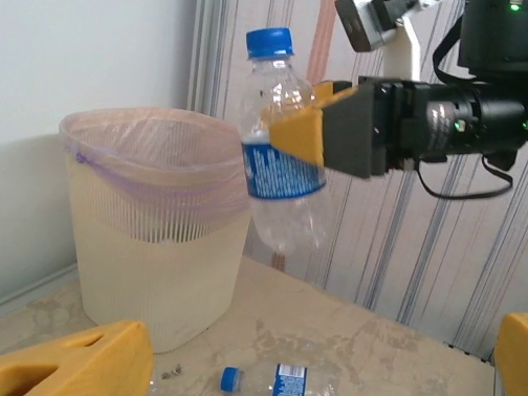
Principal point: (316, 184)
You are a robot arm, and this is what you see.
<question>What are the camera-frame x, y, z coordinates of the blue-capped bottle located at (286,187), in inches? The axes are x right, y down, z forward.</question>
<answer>(-0.8, 0.1, 11.2)</answer>
